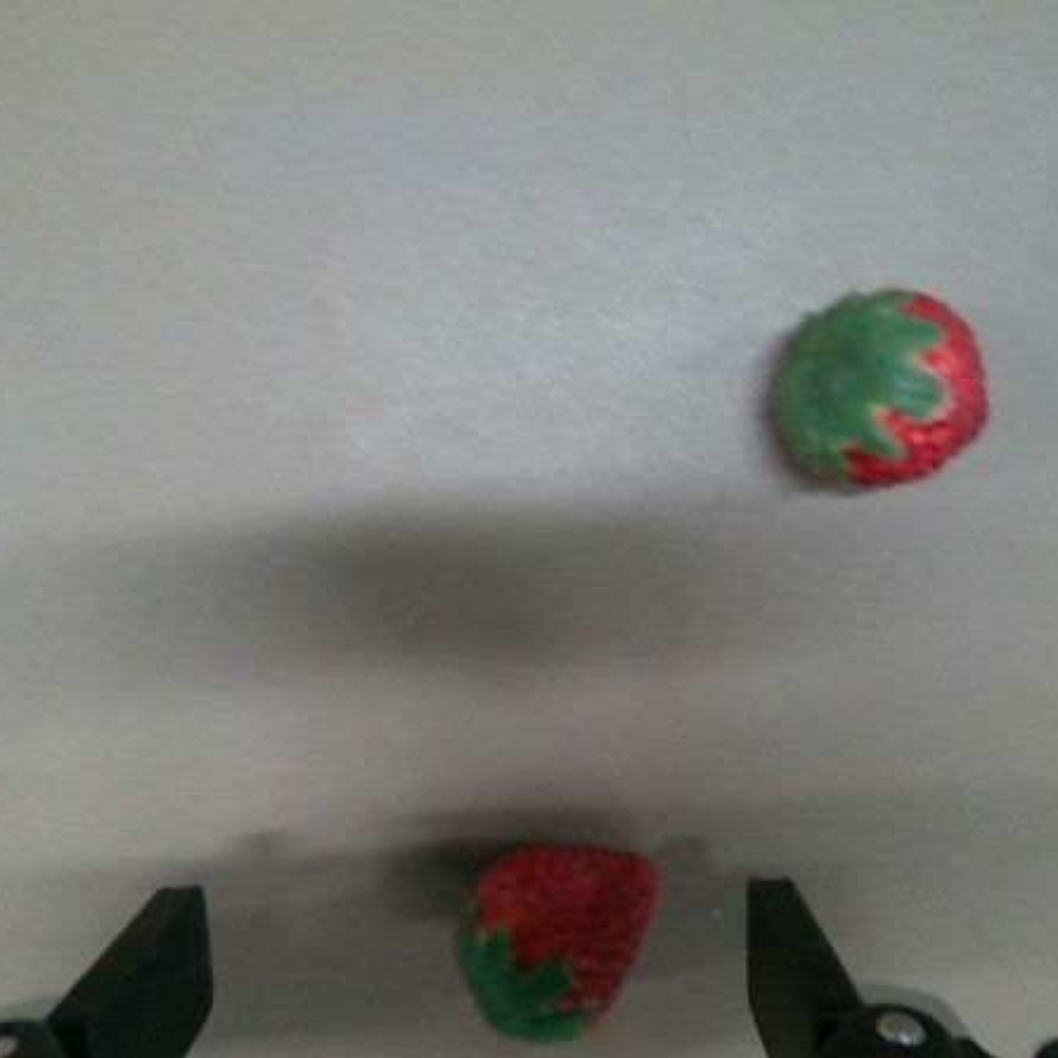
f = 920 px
**Grasp planning: width of the strawberry?
Options: 0.030 meters | 0.054 meters**
0.030 meters

**camera to the strawberry distance pls
Options: 0.152 meters | 0.311 meters**
0.152 meters

